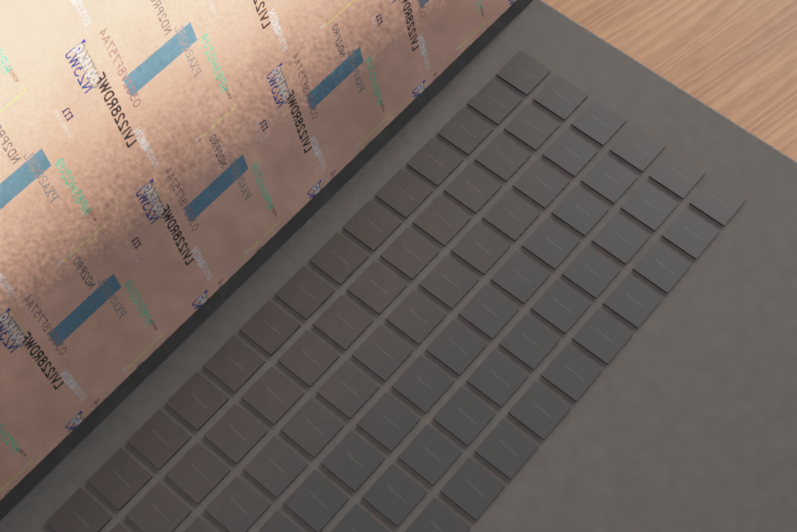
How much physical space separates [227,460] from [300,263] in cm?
8.2

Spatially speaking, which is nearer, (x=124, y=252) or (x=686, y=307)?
(x=124, y=252)

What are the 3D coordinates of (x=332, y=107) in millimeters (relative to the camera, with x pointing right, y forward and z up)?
(-24, 479, 58)

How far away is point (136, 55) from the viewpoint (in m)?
0.393

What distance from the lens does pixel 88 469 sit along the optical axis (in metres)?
0.452

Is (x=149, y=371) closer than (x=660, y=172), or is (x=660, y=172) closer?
(x=149, y=371)

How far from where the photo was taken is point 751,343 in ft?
1.563

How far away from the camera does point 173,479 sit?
45.0 centimetres

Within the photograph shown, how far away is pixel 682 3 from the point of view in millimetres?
568

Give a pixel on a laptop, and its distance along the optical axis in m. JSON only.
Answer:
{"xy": [382, 277], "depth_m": 0.488}

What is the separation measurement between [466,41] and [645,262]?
0.382ft

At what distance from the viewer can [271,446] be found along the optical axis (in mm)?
455

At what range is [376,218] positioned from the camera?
50.0 centimetres

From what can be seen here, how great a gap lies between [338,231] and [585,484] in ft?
0.438

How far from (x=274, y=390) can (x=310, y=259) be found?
0.054 m

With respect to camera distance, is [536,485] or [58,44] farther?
[536,485]

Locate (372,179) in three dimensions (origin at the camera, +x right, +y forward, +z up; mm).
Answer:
(-10, 510, 34)

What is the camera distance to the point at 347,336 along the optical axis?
47.6cm
